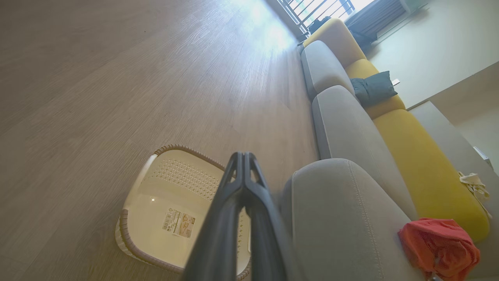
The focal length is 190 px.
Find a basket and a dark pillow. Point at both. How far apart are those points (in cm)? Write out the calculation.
Basket: at (156, 195), depth: about 47.5 cm
Dark pillow: at (374, 88), depth: about 182.1 cm
Offset in the image plane: about 157.2 cm
Depth offset = 182.1 - 47.5 = 134.6 cm
Total distance = sqrt(offset in the image plane^2 + depth offset^2) = sqrt(157.2^2 + 134.6^2) = 207.0 cm
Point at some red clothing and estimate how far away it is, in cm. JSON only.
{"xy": [438, 246], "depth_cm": 45.4}
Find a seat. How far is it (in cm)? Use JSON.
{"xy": [343, 218], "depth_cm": 51.9}
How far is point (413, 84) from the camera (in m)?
2.048
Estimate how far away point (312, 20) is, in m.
3.270
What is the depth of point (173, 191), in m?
0.507
